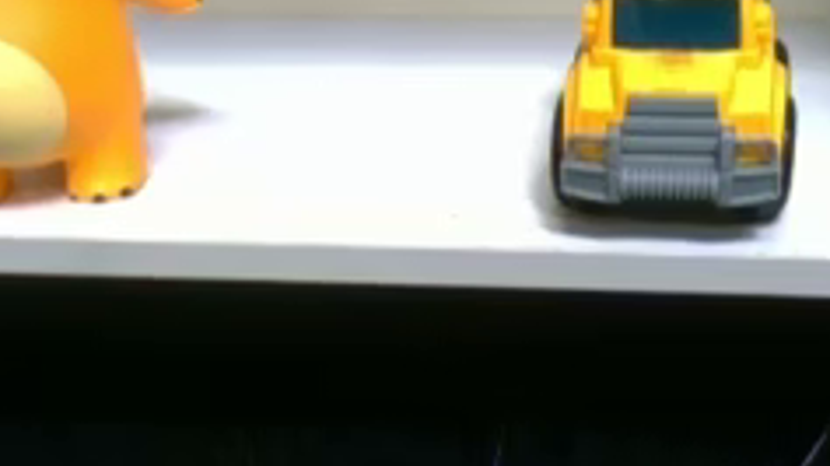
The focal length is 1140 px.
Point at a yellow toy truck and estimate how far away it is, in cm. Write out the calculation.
Pixel: (677, 110)
Endpoints: (579, 51), (786, 59)
Size in pixels = √((786 - 579)² + (59 - 51)²) = 207 px
True size ≈ 5.3 cm
Depth = focal length × true size / size in pixels = 1140 × 5.3 / 207 = 29.2 cm
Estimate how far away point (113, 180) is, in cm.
32.5
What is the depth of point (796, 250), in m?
0.299
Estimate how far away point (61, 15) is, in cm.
29.8
